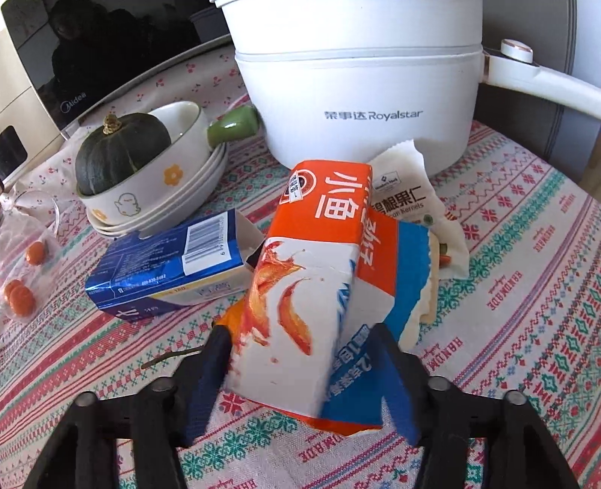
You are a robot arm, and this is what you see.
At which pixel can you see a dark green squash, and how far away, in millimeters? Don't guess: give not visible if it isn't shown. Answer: (120, 147), 177 millimetres
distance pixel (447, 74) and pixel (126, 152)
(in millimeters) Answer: 257 millimetres
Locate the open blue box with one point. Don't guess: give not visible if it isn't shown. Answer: (169, 271)
